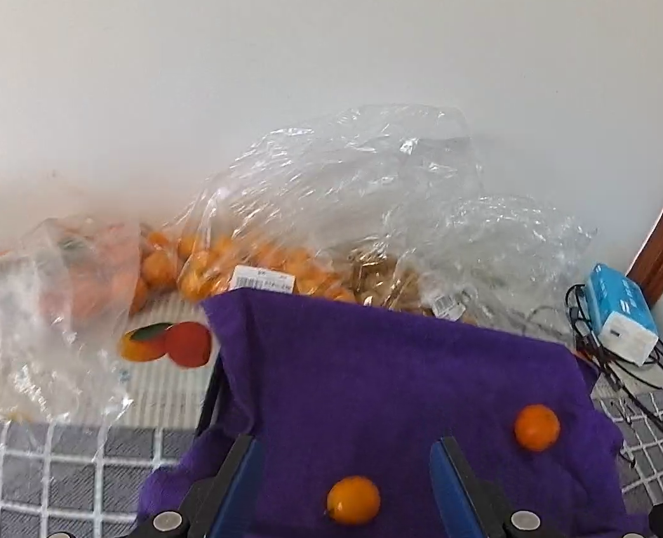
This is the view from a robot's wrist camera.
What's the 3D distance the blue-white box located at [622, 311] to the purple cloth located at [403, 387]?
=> The Euclidean distance from the blue-white box located at [622, 311] to the purple cloth located at [403, 387] measures 0.33 m.
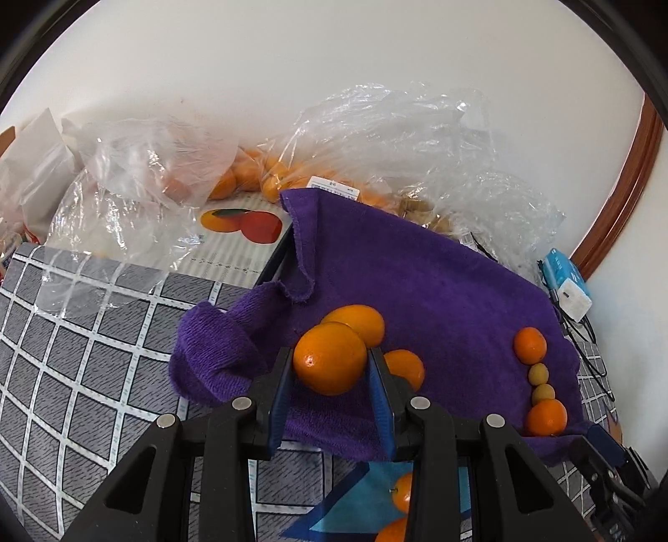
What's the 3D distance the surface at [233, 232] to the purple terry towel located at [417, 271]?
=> The Euclidean distance from the surface at [233, 232] to the purple terry towel located at [417, 271] measures 0.19 m.
